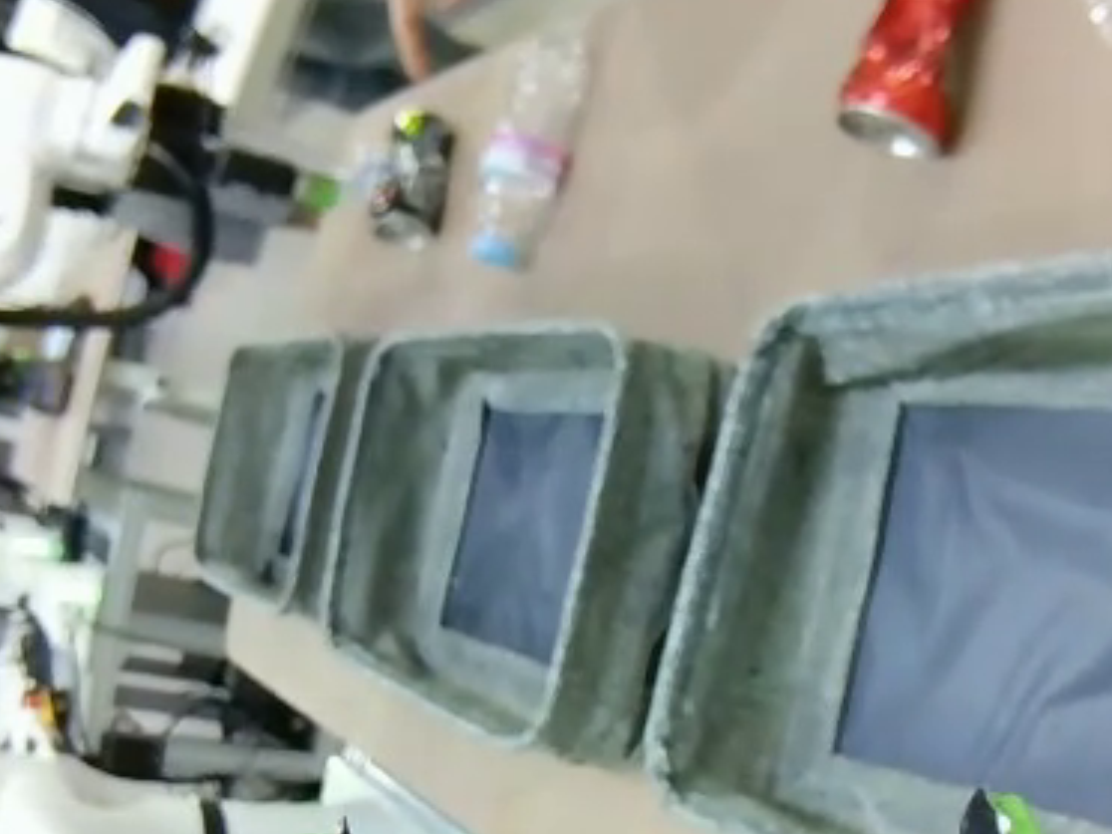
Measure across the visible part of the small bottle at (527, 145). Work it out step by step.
Real size ≈ 5.3 cm
Opposite edges: (495, 135), (566, 159)
Apparent size = √((566 − 495)² + (159 − 135)²) = 75 px
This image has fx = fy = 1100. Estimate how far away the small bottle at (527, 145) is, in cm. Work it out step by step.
Distance = focal length × real size ÷ apparent size = 1100 × 5.3 ÷ 75 = 77.7 cm
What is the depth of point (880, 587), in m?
0.466
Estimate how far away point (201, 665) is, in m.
2.604
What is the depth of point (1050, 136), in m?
0.439
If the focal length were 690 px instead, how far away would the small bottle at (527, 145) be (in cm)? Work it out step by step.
Distance = focal length × real size ÷ apparent size = 690 × 5.3 ÷ 75 = 48.8 cm
